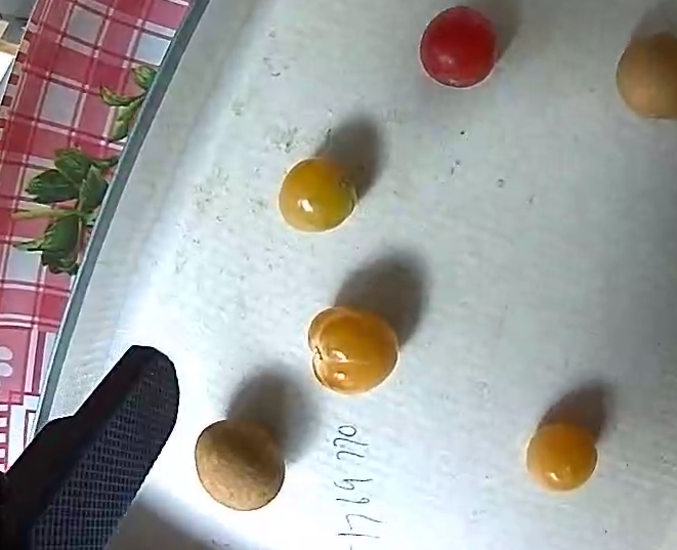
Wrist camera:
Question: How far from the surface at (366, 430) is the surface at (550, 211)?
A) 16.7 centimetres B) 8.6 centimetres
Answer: B) 8.6 centimetres

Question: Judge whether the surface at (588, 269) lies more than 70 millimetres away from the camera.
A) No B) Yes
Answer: B) Yes

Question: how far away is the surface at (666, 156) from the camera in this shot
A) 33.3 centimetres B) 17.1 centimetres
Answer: B) 17.1 centimetres

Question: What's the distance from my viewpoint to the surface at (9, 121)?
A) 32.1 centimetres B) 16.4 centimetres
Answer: B) 16.4 centimetres

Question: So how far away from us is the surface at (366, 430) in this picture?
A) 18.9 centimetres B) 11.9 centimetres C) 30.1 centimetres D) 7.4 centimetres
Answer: A) 18.9 centimetres

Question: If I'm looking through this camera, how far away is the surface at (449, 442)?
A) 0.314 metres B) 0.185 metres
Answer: B) 0.185 metres

